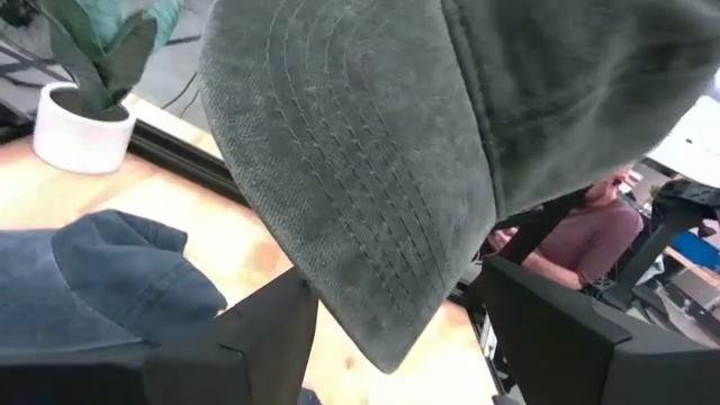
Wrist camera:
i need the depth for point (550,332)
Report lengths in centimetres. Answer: 7.3 centimetres.
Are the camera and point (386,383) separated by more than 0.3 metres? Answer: yes
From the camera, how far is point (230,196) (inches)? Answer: The camera is 22.7 inches from point (230,196).
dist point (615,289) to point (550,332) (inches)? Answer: roughly 31.9 inches
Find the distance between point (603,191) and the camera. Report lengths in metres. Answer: Somewhere near 1.334 metres.
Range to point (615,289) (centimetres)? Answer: 72.0 centimetres, roughly.
